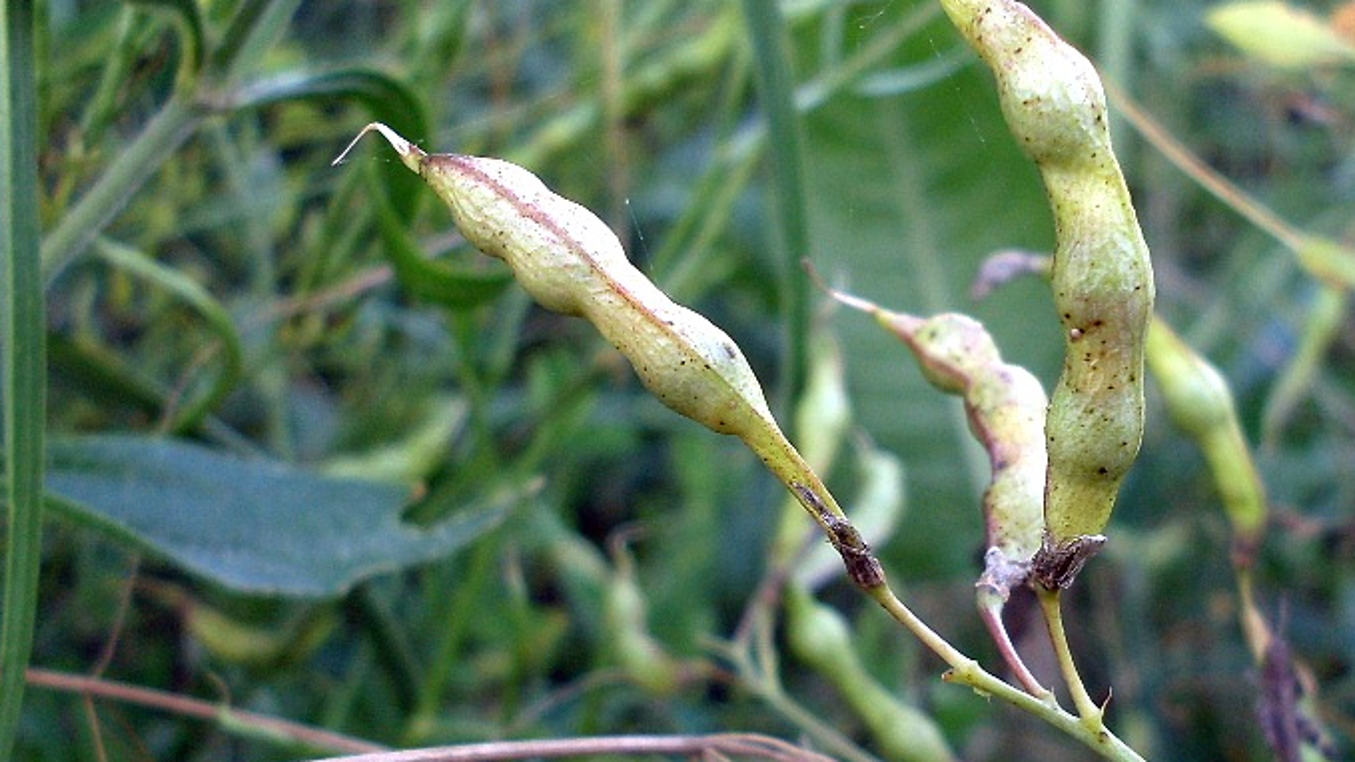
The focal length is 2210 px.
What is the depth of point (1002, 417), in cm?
10.0
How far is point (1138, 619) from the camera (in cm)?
17.2
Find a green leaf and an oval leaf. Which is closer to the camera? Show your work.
Green leaf: at (926, 264), depth ≈ 17.1 cm
Oval leaf: at (248, 513), depth ≈ 12.1 cm
Compare the depths: 12.1 < 17.1
Answer: oval leaf
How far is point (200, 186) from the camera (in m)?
0.15
